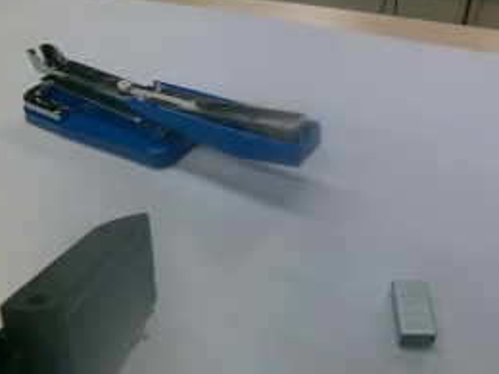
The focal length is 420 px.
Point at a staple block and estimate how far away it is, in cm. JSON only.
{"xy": [411, 313], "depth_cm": 15.5}
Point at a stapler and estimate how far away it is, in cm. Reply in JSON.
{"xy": [173, 114], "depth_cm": 22.2}
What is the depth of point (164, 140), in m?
0.237
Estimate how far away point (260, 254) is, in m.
0.188
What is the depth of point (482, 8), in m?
1.276
